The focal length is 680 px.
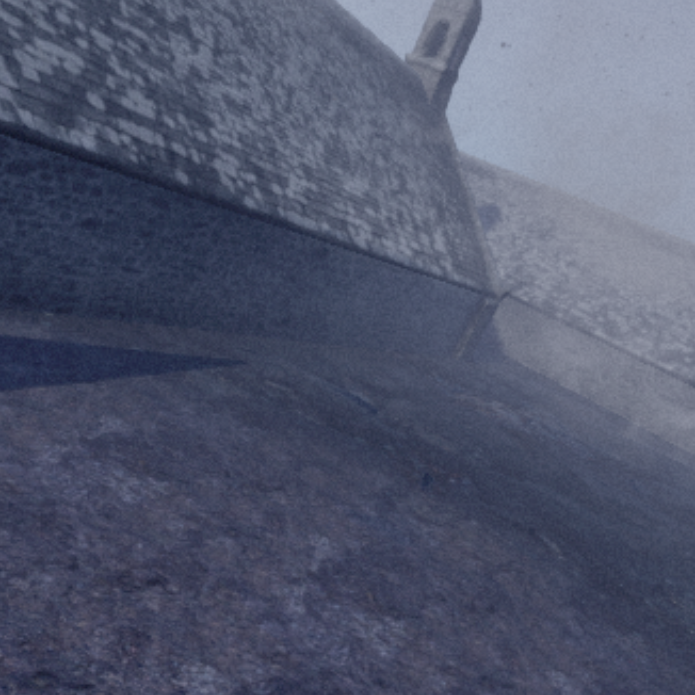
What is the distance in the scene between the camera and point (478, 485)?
13.7 metres

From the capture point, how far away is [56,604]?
543 cm

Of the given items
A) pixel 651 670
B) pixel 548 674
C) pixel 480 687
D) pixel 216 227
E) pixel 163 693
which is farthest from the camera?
pixel 216 227

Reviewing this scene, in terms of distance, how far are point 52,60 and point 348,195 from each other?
935 cm

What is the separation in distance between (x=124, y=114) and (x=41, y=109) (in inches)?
75.5

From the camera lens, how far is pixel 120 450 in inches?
336

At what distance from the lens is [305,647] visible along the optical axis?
20.8ft

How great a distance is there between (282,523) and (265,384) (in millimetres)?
5573

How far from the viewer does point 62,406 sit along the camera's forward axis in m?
9.02

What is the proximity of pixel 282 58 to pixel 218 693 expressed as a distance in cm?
1725

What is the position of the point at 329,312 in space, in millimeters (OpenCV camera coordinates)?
(-571, -873, 19686)

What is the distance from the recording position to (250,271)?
53.3ft

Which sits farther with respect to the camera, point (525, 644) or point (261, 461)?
point (261, 461)

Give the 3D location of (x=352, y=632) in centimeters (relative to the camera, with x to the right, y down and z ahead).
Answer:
(5, 306, 694)

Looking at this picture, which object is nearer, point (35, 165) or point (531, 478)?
point (35, 165)

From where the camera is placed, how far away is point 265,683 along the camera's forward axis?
5.62 metres

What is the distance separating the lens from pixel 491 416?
20611mm

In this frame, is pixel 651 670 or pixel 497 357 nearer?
pixel 651 670

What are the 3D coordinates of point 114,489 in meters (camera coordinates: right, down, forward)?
(-2.71, 1.65, 7.58)

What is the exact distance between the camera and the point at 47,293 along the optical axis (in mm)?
12140

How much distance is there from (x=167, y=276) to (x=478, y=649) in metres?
9.75

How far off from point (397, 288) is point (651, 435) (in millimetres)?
17028

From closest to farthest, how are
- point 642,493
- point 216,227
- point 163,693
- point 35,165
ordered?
point 163,693 → point 35,165 → point 216,227 → point 642,493
